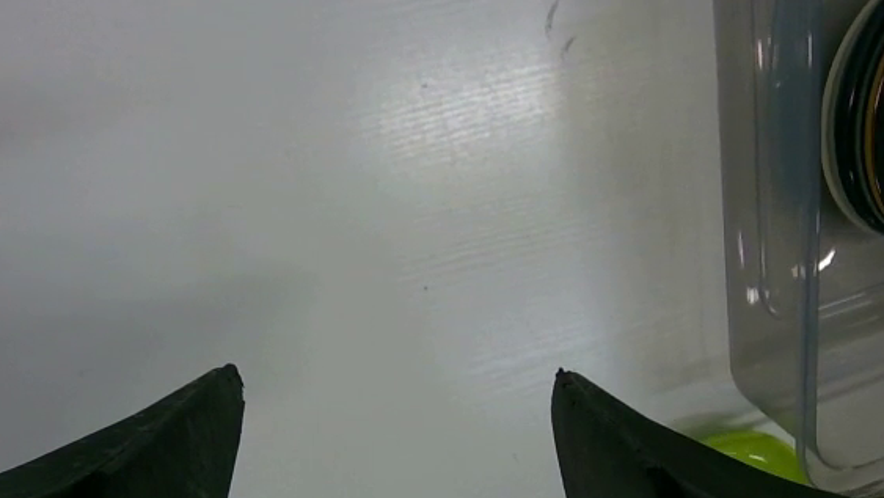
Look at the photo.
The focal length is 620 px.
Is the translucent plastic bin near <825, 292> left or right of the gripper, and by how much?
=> About 26.1cm right.
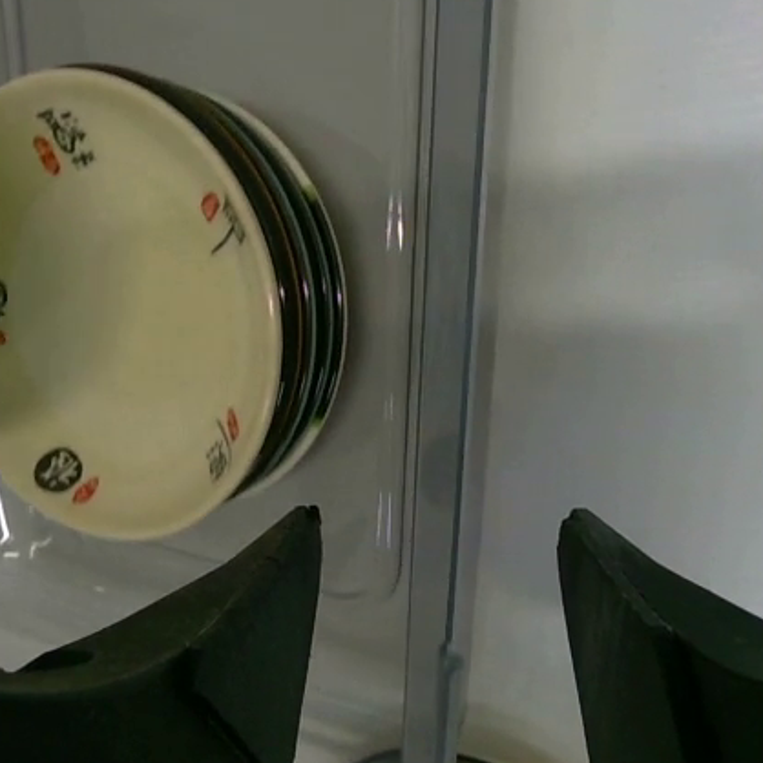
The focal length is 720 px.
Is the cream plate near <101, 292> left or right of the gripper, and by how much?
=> About 10.8cm left.
